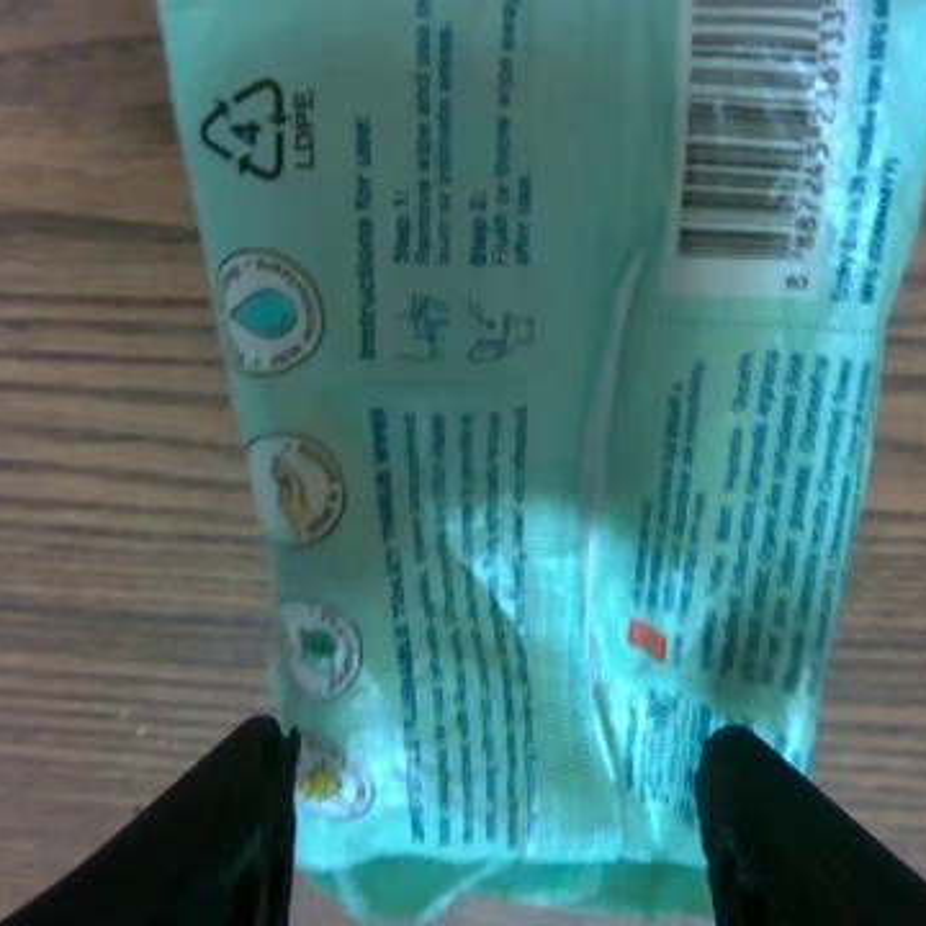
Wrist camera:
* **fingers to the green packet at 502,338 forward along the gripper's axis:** 1.0 centimeters
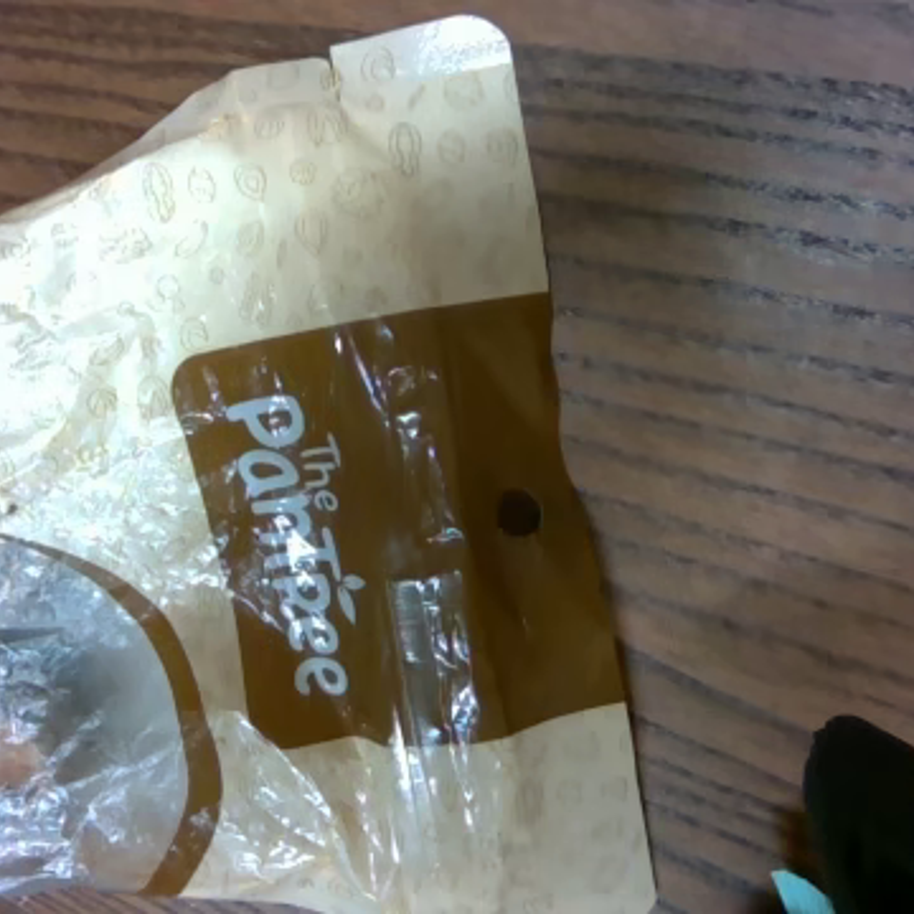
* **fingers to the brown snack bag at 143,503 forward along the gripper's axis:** 5.1 centimeters
